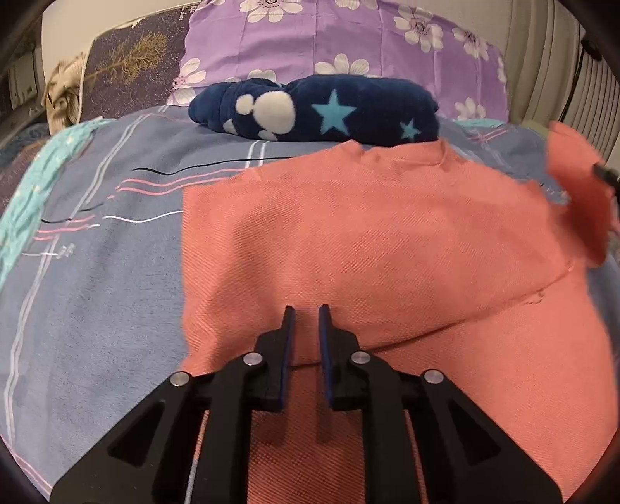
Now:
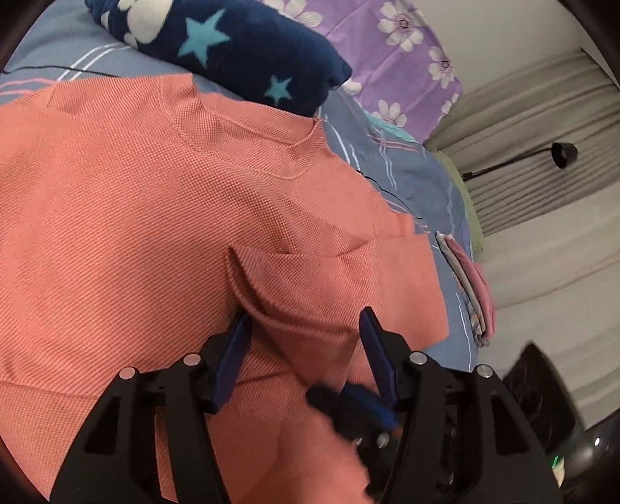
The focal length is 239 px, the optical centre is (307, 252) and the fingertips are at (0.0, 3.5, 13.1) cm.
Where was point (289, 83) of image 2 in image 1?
[413, 122]
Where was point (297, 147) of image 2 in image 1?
[444, 163]
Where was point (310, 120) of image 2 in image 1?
[439, 142]
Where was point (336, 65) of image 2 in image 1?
[430, 97]
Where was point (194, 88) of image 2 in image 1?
[361, 148]
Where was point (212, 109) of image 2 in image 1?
[385, 156]
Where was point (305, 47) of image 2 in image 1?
[406, 93]
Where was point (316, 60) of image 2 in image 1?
[417, 99]
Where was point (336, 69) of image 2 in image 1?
[432, 100]
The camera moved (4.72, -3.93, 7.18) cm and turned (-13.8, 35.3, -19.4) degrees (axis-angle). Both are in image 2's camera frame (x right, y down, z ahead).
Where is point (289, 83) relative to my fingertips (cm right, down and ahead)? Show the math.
In image 1: (413, 122)
Lens distortion: too large to triangulate
Depth by eye: about 16.1 cm
Right of the camera: about -1.5 cm
Down from the camera: about -13.9 cm
Offset = (right, down, depth) - fingertips = (-1.5, -13.9, 16.1) - (0.0, 3.5, 13.1) = (-1.5, -17.4, 3.0) cm
Would the fingertips close on that exact spot? no
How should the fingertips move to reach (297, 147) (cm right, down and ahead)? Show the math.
In image 1: (444, 163)
Lens distortion: too large to triangulate
Depth by eye: about 18.2 cm
Right of the camera: about -0.8 cm
Down from the camera: about -8.6 cm
Offset = (right, down, depth) - fingertips = (-0.8, -8.6, 18.2) - (0.0, 3.5, 13.1) = (-0.8, -12.1, 5.1) cm
Would the fingertips close on that exact spot? no
